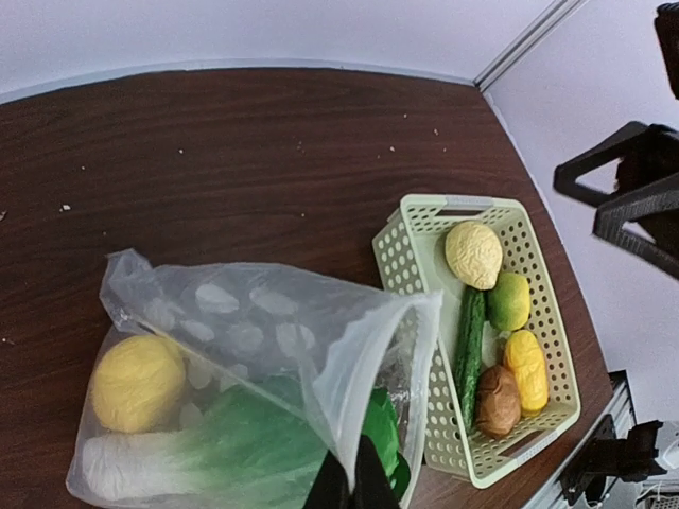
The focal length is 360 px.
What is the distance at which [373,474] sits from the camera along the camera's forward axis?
0.07m

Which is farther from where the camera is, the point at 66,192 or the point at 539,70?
the point at 539,70

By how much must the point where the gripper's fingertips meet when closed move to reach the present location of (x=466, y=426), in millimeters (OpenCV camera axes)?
(128, 125, 258)

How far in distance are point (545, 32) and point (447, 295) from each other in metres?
0.60

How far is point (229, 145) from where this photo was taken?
375 millimetres

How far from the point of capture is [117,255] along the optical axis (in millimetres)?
283

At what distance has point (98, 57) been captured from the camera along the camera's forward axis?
0.32 m

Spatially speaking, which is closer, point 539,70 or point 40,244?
point 40,244

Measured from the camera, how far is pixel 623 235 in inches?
5.23

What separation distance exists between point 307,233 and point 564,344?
1.124ft

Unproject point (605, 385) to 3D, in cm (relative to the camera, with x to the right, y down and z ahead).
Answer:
(49.7, 23.3, 54.1)

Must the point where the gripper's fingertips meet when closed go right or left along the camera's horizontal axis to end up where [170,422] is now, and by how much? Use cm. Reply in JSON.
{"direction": "left", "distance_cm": 12.3}

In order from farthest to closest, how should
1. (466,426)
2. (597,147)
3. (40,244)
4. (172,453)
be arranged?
(466,426), (40,244), (172,453), (597,147)

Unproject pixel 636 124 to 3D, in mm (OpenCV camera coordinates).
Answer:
(176, -86, 158)

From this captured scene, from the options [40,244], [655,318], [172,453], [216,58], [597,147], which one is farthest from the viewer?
[655,318]

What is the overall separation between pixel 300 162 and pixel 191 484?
34.6cm

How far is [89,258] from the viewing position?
27.3 centimetres

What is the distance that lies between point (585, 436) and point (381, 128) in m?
0.61

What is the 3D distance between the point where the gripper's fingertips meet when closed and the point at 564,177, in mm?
174

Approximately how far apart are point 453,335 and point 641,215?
12.13 inches

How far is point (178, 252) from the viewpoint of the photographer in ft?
1.03

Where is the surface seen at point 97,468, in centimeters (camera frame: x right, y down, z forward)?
(-17.3, 13.9, 17.5)

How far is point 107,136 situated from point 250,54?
0.793ft

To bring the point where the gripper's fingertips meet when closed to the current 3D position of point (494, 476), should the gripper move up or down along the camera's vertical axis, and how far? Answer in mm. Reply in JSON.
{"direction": "down", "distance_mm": 146}

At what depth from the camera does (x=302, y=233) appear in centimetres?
37.7

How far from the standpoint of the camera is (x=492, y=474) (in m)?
0.28
